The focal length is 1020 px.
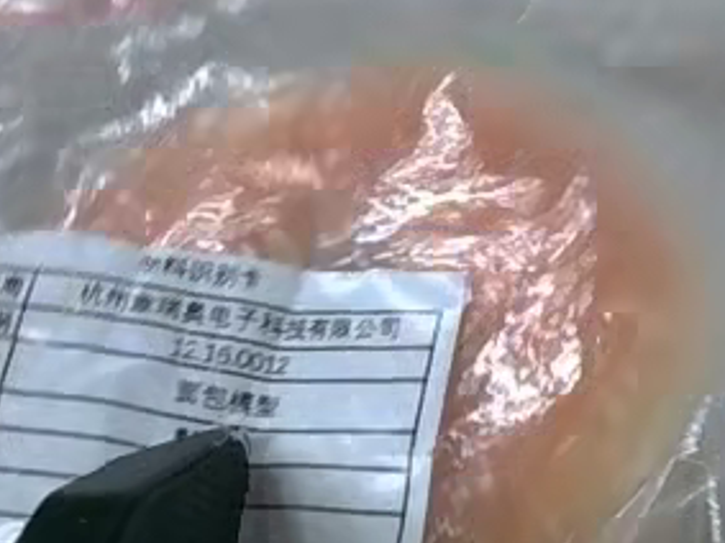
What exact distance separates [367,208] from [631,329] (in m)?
0.032

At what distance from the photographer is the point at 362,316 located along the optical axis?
10.6 cm

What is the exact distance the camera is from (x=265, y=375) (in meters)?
0.104

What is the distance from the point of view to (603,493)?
10.7 cm

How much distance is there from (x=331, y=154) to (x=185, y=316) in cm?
2.5

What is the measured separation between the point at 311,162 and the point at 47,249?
1.17 inches

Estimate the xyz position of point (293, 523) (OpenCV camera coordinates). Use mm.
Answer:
(-7, 25, 103)

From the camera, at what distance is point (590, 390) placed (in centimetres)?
11.0

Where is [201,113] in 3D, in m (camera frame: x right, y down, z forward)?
(-0.019, -0.019, 0.128)

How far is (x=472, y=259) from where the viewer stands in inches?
4.35

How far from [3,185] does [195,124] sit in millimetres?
28

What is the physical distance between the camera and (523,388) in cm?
10.9

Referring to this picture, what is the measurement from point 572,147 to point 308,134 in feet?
0.099

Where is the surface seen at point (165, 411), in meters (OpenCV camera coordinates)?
(-0.020, 0.014, 0.106)

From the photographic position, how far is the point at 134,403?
0.355ft

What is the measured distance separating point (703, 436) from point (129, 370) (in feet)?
0.204

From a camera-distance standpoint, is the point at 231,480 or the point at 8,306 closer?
the point at 231,480

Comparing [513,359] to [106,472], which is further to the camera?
[513,359]

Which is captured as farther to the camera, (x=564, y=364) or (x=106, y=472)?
(x=564, y=364)

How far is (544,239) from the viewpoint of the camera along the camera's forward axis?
112 mm

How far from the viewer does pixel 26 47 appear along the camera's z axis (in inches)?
6.48
